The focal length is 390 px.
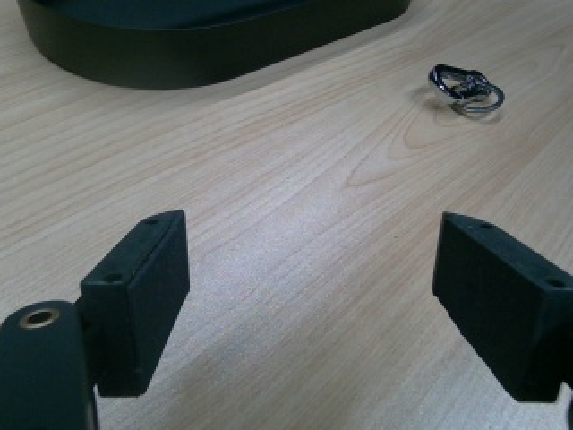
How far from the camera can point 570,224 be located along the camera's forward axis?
17.4cm

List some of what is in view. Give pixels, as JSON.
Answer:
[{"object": "key ring", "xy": [466, 86]}]

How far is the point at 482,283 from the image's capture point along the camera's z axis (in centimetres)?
8.0

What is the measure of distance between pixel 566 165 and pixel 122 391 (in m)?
0.225

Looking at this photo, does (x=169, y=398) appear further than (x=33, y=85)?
No

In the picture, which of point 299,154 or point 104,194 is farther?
point 299,154

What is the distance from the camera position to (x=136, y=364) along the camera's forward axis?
0.066 m

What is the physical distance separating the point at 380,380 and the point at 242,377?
0.042m

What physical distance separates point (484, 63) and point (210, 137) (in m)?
0.198

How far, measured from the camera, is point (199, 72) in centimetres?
19.7

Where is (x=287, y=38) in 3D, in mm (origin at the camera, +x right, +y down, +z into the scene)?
(0, -101, 222)

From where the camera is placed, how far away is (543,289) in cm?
6.5

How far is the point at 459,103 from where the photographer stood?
0.709ft

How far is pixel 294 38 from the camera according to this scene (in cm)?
22.5

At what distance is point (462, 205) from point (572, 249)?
4.6 cm

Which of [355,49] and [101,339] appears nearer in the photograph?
[101,339]

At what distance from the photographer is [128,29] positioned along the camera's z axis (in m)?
0.173

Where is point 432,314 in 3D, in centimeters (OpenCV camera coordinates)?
(5.1, 3.5, 13.6)
